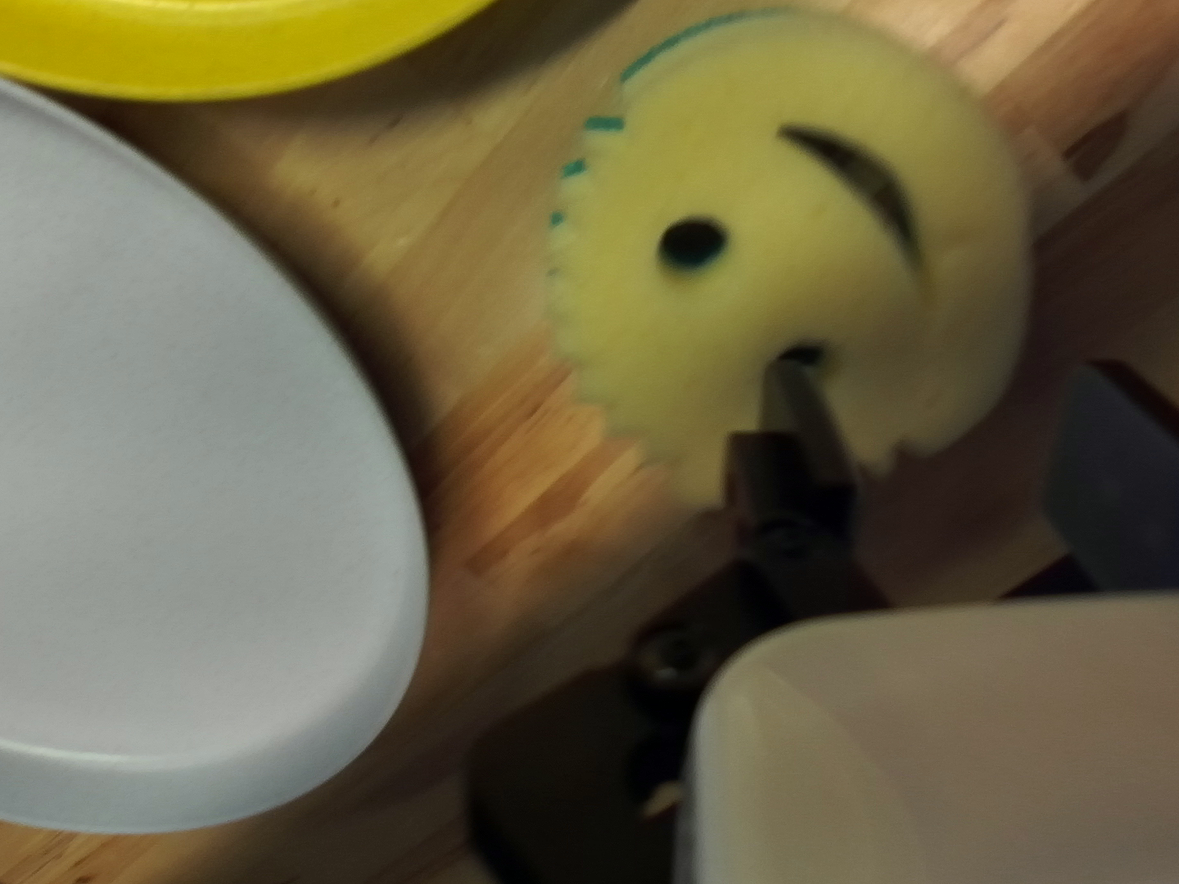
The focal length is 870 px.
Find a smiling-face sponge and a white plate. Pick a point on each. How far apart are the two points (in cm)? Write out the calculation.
Smiling-face sponge: pixel (791, 213), depth ~ 16.6 cm
White plate: pixel (119, 563), depth ~ 26.5 cm
Offset in the image plane ~ 19.9 cm
Depth offset = 26.5 - 16.6 = 9.9 cm
Distance = sqrt(offset in the image plane**2 + depth offset**2) = sqrt(19.9**2 + 9.9**2) = 22.2 cm
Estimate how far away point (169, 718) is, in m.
0.30
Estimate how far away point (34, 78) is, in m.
0.17
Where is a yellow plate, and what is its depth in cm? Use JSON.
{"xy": [174, 50], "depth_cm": 18.0}
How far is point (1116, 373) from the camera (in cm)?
14.2
